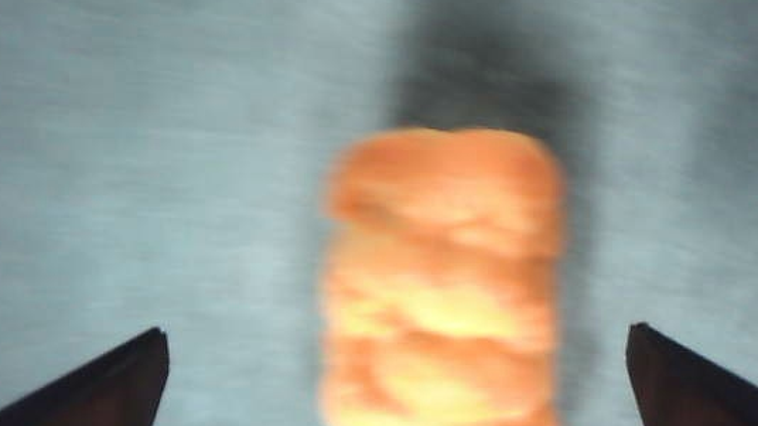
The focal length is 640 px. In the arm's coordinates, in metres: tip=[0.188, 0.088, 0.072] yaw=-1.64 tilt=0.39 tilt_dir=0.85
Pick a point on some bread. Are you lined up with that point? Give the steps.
Bread: at (443, 338)
Where the gripper would land: (417, 328)
Error right in the picture ≈ 0.005 m
Error up in the picture ≈ -0.003 m
Picture right, in the arm's axes = (cos(yaw), sin(yaw)) = (cos(-1.64), sin(-1.64)) = (-0.069, -0.998)
Picture up, in the arm's axes = (-sin(yaw), cos(yaw)) = (0.998, -0.069)
Move = error right × picture right + error up × picture up = 0.005 × (-0.069, -0.998) + (-0.003) × (0.998, -0.069) = (-0.003, -0.005) m
Goal = tip + move = (0.188, 0.088) + (-0.003, -0.005) = (0.185, 0.083) m
Distance to move = √((-0.003)² + (-0.005)²) = 0.006 m
Lined up (within 0.02 m)? 0.006 < 0.02, so yes
